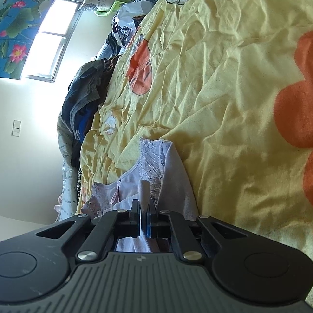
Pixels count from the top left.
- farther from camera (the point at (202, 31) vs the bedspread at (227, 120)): point at (202, 31)
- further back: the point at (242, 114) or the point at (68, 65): point at (68, 65)
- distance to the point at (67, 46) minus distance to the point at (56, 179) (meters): -0.33
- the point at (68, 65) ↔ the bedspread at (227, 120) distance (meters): 1.96
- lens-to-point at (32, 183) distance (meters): 1.67
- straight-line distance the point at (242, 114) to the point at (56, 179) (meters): 2.08
